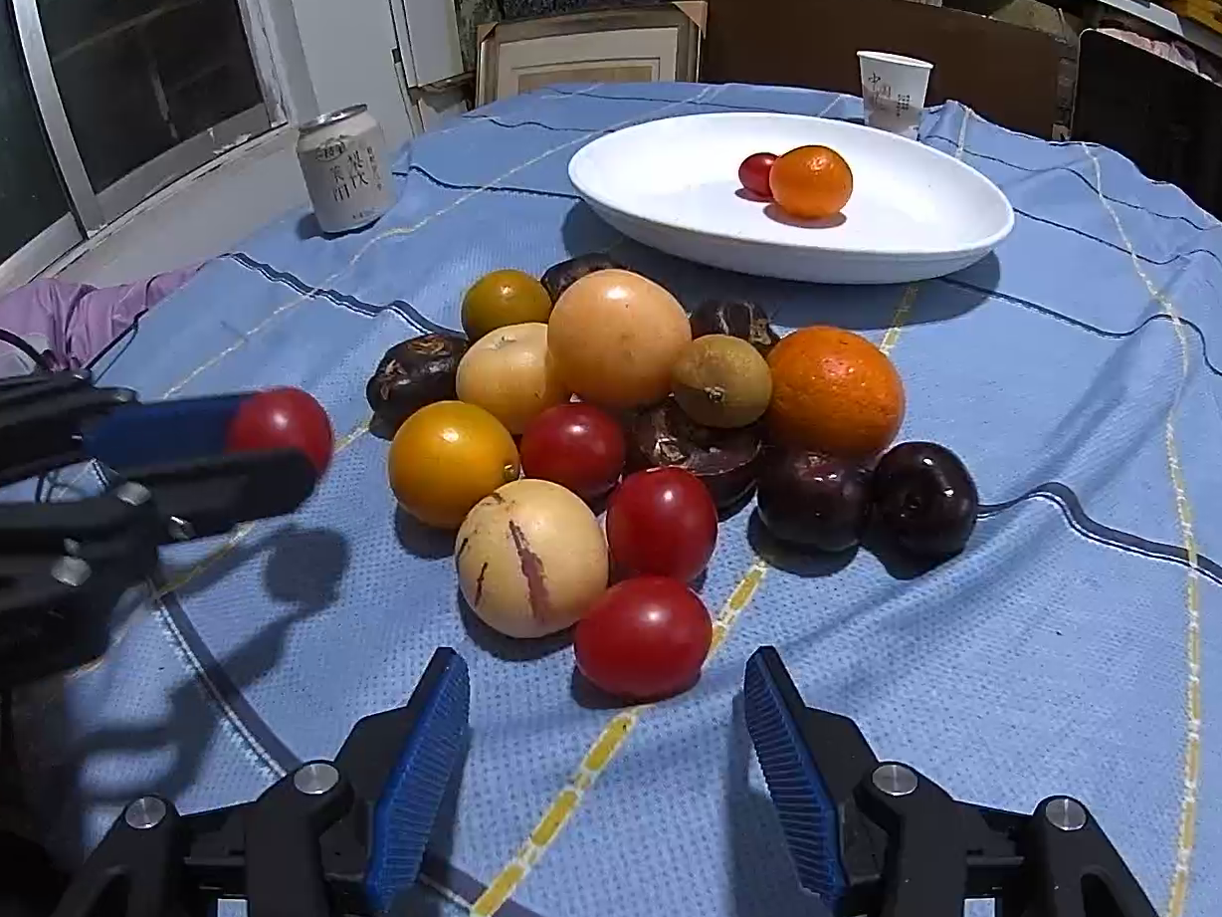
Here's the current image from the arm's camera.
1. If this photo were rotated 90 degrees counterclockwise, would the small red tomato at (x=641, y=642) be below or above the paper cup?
below
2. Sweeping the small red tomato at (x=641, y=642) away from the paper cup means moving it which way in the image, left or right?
left
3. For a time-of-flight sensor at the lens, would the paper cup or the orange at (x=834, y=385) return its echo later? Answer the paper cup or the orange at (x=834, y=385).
the paper cup
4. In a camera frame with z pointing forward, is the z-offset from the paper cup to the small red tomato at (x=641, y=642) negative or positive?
negative
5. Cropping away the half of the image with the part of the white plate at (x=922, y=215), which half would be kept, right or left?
left
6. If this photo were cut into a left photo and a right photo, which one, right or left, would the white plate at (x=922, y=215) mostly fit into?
right
